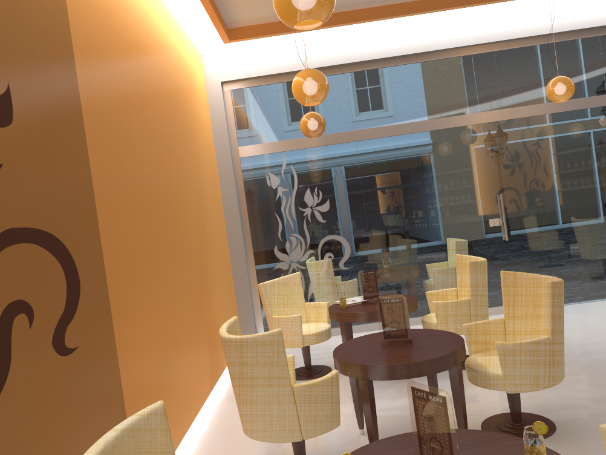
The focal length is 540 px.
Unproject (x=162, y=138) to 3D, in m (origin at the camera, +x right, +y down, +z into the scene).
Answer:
(-1.20, -0.76, 4.58)

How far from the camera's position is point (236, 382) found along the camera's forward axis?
125 inches

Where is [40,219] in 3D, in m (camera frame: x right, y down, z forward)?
(-1.17, -0.03, 2.38)

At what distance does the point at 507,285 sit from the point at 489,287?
3.24 meters

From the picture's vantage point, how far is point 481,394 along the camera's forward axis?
434cm

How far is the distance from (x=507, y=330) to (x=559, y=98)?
3252 millimetres

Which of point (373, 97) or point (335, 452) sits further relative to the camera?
point (373, 97)

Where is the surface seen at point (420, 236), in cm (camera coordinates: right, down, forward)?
(154, 11, 703)

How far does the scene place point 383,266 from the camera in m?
7.06

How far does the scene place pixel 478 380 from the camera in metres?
3.52

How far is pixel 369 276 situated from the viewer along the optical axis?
209 inches

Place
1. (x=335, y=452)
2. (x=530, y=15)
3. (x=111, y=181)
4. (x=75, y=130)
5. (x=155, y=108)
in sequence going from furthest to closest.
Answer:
(x=530, y=15) > (x=155, y=108) > (x=335, y=452) > (x=111, y=181) > (x=75, y=130)

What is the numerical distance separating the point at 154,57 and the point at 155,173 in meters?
1.15

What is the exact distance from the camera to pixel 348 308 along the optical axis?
516 centimetres

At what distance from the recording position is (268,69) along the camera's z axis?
22.8 ft

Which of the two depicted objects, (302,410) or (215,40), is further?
(215,40)

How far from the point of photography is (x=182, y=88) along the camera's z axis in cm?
562

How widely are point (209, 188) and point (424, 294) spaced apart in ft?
10.2

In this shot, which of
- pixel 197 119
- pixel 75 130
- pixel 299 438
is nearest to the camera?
pixel 75 130

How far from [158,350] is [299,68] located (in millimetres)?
4444

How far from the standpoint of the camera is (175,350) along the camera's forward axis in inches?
161

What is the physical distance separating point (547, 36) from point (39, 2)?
630 cm

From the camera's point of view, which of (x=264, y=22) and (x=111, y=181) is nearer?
(x=111, y=181)
